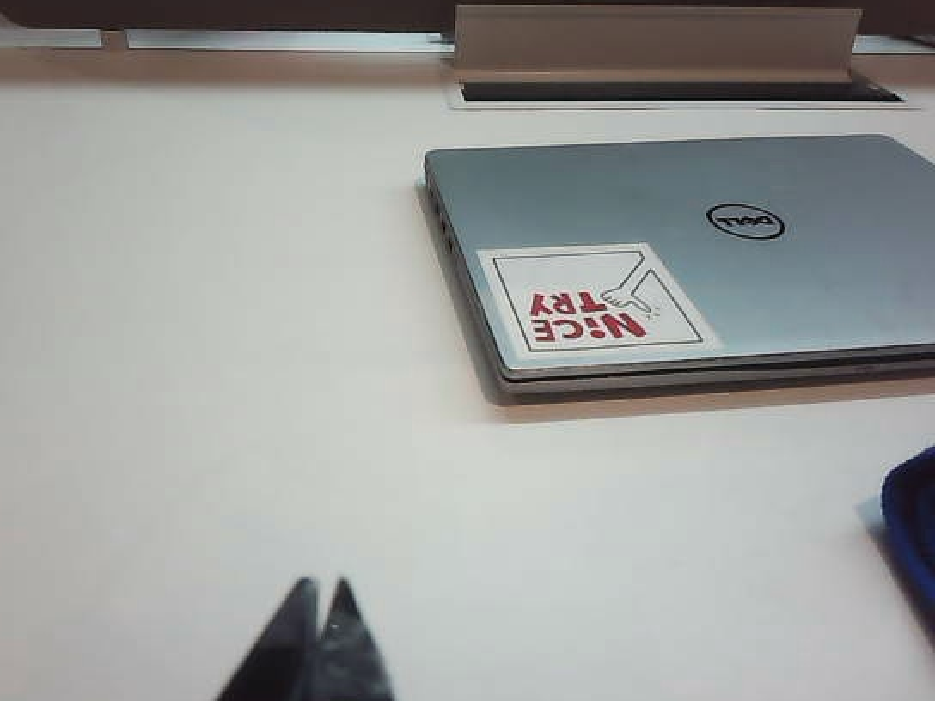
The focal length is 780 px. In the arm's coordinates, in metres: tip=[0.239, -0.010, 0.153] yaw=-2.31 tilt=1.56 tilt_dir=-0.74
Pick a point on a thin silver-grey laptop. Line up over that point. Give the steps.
Thin silver-grey laptop: pixel (741, 260)
Where the gripper would land: below the image
Gap right in the image ≈ 0.178 m
Gap up in the image ≈ 0.291 m
Image right, in the arm's axes = (cos(yaw), sin(yaw)) = (cos(-2.31), sin(-2.31)) = (-0.674, -0.739)
Image up, in the arm's axes = (-sin(yaw), cos(yaw)) = (0.739, -0.674)
Move = gap right * image right + gap up * image up = 0.178 * (-0.674, -0.739) + 0.291 * (0.739, -0.674) = (0.095, -0.328) m
New position = tip + move = (0.239, -0.010) + (0.095, -0.328) = (0.334, -0.338) m
Length of the move = sqrt(0.095^2 + (-0.328)^2) = 0.341 m
Lined up before the move (within 0.02 m)? 0.341 >= 0.02, so no
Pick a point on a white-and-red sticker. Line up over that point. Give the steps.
White-and-red sticker: pixel (597, 296)
Where the gripper would land: below the image
Gap right in the image ≈ 0.098 m
Gap up in the image ≈ 0.255 m
Image right, in the arm's axes = (cos(yaw), sin(yaw)) = (cos(-2.31), sin(-2.31)) = (-0.674, -0.739)
Image up, in the arm's axes = (-sin(yaw), cos(yaw)) = (0.739, -0.674)
Move = gap right * image right + gap up * image up = 0.098 * (-0.674, -0.739) + 0.255 * (0.739, -0.674) = (0.122, -0.244) m
New position = tip + move = (0.239, -0.010) + (0.122, -0.244) = (0.361, -0.254) m
Length of the move = sqrt(0.122^2 + (-0.244)^2) = 0.273 m
Lined up before the move (within 0.02 m)? 0.273 >= 0.02, so no
